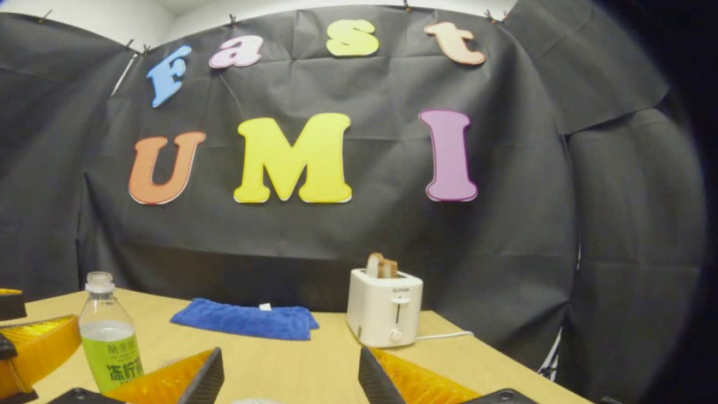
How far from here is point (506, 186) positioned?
825mm

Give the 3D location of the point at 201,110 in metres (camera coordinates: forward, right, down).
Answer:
(0.973, -0.599, -0.457)

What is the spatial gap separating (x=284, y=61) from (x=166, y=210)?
821 mm

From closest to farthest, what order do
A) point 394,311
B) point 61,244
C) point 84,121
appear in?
1. point 394,311
2. point 61,244
3. point 84,121

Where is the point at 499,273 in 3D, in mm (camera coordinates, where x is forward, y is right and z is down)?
(785, 452, 221)

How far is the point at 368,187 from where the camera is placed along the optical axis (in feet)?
2.733

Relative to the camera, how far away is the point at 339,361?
1.452 ft

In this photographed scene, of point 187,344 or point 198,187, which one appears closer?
point 187,344

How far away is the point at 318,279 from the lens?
794 millimetres

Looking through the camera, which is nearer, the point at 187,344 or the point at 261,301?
the point at 187,344

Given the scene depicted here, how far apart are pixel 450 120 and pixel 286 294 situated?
810 millimetres

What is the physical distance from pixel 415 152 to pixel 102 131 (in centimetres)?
151.6

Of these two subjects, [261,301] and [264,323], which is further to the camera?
[261,301]

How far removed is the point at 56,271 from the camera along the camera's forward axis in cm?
65.5

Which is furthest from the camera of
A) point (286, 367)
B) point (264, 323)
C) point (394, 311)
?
point (264, 323)

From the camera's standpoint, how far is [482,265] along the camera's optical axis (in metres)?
0.796

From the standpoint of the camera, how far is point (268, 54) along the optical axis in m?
1.027

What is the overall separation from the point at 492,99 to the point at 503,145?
202 millimetres

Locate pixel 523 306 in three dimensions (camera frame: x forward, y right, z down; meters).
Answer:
(0.747, 0.564, 0.336)

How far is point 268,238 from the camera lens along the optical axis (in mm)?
812

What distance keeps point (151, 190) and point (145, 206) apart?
7.8 cm

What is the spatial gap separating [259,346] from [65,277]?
115.7cm

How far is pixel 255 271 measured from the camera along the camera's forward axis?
79.3 centimetres
